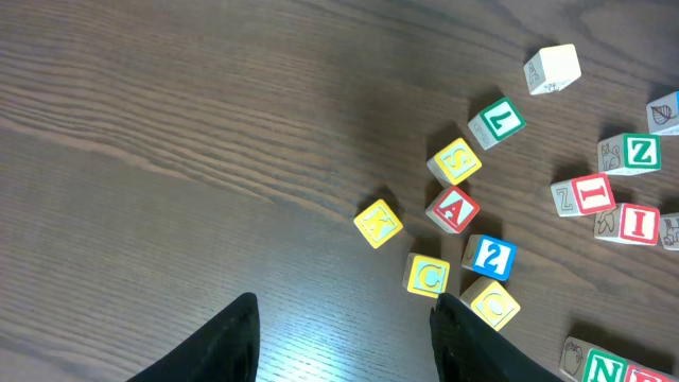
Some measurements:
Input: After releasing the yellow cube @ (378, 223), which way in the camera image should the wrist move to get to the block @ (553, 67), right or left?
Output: right
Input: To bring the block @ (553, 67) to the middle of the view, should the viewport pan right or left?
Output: right
